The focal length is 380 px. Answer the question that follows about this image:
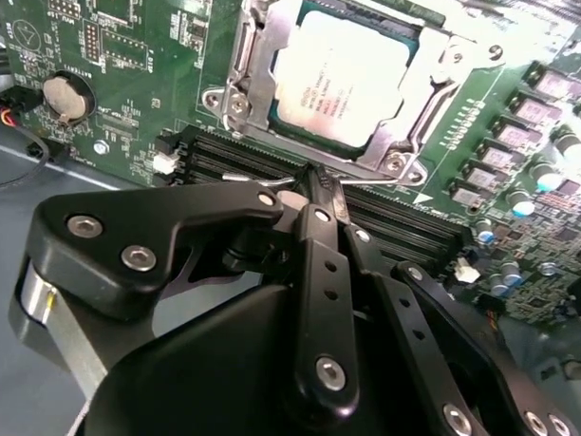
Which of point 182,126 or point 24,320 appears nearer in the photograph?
point 24,320

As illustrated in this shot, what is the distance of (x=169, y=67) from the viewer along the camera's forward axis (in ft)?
0.515

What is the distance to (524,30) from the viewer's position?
123mm

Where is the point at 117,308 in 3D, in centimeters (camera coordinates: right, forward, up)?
(-3.2, 7.0, -1.7)

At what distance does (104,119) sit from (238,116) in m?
0.071

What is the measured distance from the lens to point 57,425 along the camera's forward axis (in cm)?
12.0

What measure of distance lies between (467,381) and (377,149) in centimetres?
9.2

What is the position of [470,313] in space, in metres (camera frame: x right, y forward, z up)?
(0.055, 0.115, -0.029)

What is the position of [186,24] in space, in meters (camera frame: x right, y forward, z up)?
(-0.040, 0.144, 0.075)

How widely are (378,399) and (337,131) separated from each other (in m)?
0.105

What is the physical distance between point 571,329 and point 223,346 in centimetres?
20.6

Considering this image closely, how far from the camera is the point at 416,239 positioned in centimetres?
18.6

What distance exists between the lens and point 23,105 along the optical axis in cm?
17.0

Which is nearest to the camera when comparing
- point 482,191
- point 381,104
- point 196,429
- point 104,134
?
point 196,429

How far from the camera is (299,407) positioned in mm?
61

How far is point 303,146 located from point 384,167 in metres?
0.036

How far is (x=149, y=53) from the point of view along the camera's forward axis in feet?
0.507

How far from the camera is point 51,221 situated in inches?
2.79

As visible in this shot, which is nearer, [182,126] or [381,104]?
[381,104]

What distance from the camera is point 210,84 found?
15.8 cm

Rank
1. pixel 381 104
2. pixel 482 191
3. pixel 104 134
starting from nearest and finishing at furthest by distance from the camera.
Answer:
1. pixel 381 104
2. pixel 482 191
3. pixel 104 134

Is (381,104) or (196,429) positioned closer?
(196,429)

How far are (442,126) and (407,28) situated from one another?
4.2 cm
